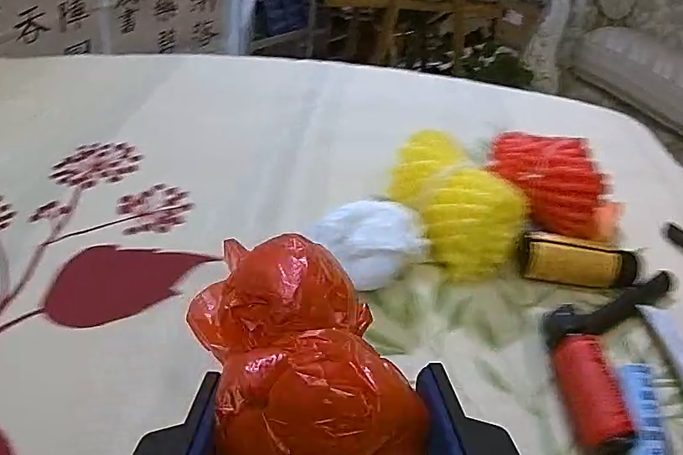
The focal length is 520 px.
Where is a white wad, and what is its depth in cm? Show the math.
Location: (369, 244)
Endpoints: (345, 203), (397, 277)
Apparent size = √((397 - 345)² + (277 - 203)²) = 90 px
Physical size ≈ 3.9 cm
Distance from the camera = focal length · physical size / apparent size = 520 · 3.9 / 90 = 22.5 cm
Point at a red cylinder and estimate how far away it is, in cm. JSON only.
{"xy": [592, 394], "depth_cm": 17.9}
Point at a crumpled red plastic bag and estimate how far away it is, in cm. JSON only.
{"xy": [306, 380], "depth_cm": 10.2}
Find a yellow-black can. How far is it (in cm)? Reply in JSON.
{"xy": [576, 262], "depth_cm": 23.7}
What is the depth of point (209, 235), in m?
0.257
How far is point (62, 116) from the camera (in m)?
0.347
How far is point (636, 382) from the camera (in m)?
0.188
